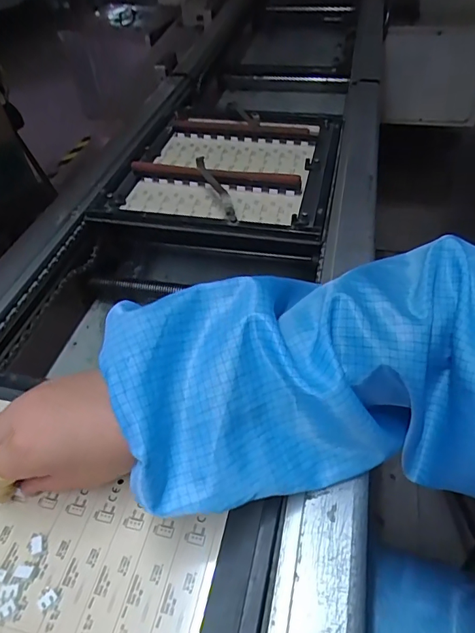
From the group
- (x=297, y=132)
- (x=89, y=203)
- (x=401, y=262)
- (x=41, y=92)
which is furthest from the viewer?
(x=41, y=92)

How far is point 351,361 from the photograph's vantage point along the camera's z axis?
0.882 ft

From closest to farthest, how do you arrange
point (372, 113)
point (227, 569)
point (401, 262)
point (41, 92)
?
point (227, 569)
point (401, 262)
point (372, 113)
point (41, 92)

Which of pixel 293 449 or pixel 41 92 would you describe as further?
pixel 41 92

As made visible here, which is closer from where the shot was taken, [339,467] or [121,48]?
[339,467]

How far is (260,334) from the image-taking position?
0.253 m

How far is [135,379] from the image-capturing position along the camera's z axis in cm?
22.8

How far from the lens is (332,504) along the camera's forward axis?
0.271m

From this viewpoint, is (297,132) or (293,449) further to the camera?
(297,132)

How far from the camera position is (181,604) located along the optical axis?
0.248m

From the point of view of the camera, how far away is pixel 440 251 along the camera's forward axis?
0.300 meters

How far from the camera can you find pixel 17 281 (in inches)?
17.04

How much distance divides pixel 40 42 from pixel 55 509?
5.674ft

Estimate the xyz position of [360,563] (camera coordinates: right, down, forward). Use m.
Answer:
(0.069, 0.139, 0.249)

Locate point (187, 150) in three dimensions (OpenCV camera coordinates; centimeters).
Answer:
(-6.7, -22.5, 60.3)

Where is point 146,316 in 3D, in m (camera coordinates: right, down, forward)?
(-0.050, 0.000, 0.247)

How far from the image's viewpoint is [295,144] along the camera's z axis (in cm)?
59.3

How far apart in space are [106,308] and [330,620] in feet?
1.396

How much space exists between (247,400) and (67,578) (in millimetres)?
149

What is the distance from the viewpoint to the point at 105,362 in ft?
0.769

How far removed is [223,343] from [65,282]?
0.303 m

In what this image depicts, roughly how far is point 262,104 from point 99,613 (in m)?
0.927

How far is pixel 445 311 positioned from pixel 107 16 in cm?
160.5
